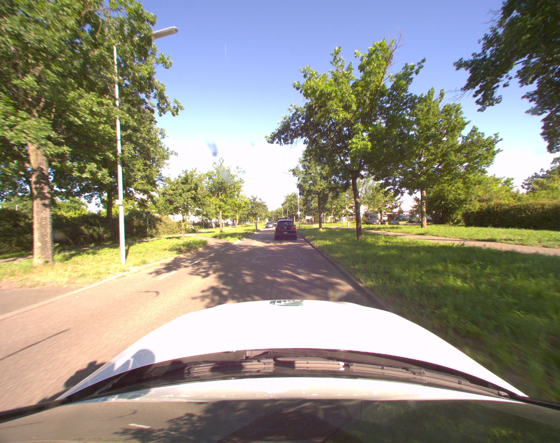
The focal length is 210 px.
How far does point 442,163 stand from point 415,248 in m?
13.4

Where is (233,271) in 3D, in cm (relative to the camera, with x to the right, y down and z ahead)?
(-157, 157, 654)

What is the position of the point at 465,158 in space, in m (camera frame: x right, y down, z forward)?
(12.24, -4.14, 14.16)

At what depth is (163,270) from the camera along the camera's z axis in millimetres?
7545

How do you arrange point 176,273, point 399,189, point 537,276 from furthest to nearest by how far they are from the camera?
point 399,189, point 176,273, point 537,276

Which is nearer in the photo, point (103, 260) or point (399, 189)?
point (103, 260)

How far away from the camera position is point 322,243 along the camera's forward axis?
37.3 ft

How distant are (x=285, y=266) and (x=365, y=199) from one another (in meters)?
24.0

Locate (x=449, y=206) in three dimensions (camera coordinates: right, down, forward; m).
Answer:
(20.84, -1.66, 26.31)

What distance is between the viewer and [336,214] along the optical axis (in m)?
67.2

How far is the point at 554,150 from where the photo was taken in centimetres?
928

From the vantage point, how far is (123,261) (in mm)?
7936

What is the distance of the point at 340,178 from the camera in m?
13.2

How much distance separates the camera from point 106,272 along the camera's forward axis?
267 inches

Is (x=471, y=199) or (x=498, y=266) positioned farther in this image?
(x=471, y=199)

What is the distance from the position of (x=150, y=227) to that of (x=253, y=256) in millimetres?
20751

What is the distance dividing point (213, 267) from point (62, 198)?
591 inches

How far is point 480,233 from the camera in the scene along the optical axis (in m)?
11.7

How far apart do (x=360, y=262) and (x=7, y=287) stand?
1010 cm

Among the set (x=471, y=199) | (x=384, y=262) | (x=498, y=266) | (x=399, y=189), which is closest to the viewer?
(x=498, y=266)

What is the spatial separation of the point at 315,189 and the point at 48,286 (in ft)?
61.7

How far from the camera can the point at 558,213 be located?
14006 millimetres

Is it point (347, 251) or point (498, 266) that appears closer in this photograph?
point (498, 266)
